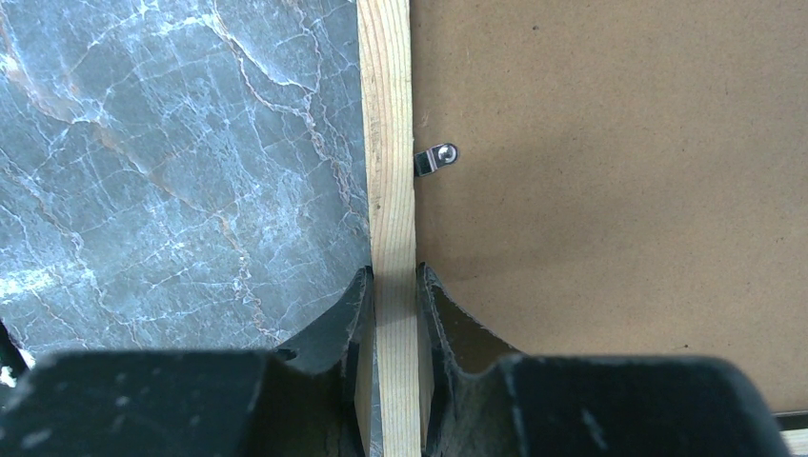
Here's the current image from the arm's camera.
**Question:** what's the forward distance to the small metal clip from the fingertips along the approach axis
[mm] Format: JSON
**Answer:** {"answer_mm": 26}

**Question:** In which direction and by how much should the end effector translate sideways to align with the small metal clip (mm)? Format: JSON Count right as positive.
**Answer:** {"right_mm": 14}

